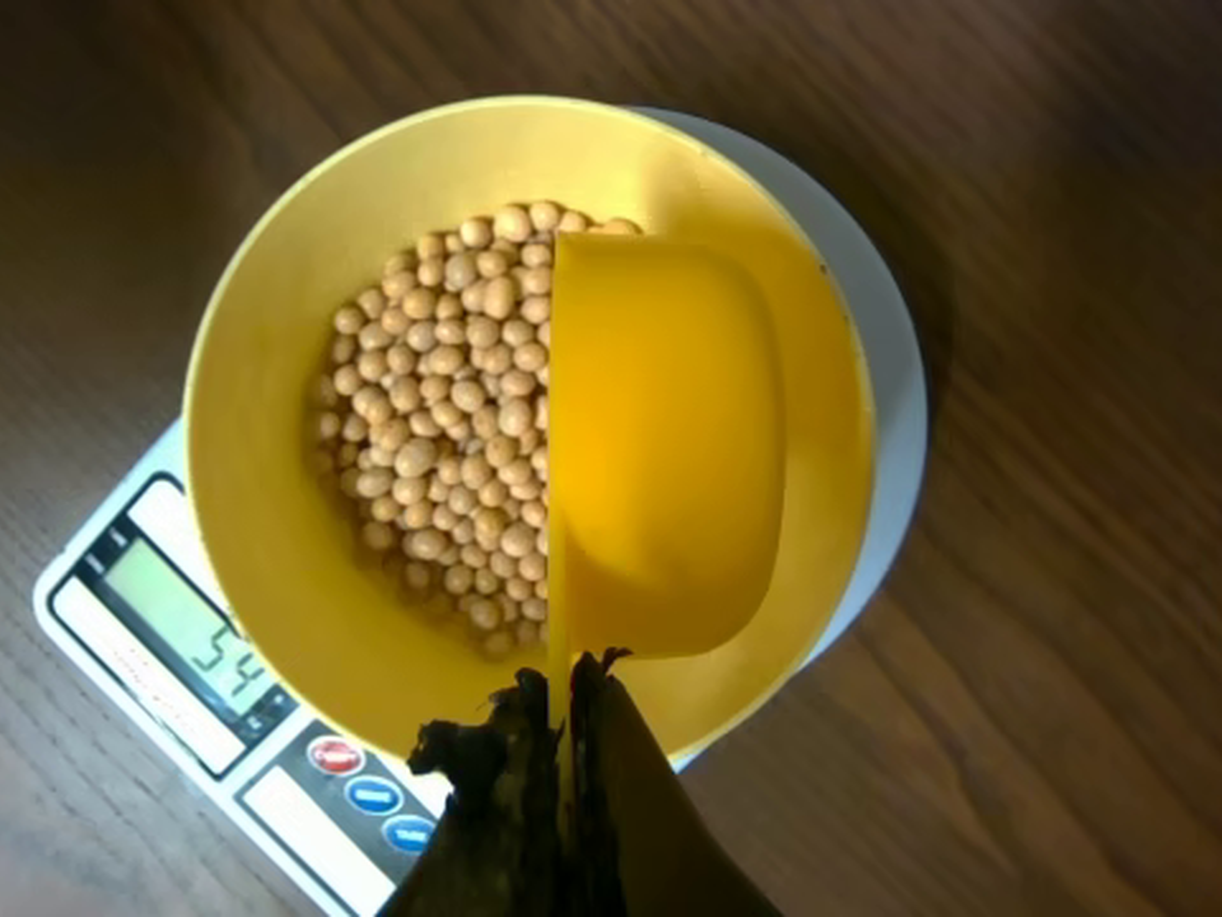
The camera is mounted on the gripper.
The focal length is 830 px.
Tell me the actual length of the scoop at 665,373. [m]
0.056 m.
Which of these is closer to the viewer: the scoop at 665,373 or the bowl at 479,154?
The scoop.
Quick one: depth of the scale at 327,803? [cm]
21.8 cm.
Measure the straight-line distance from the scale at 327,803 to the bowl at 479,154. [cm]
16.8 cm.
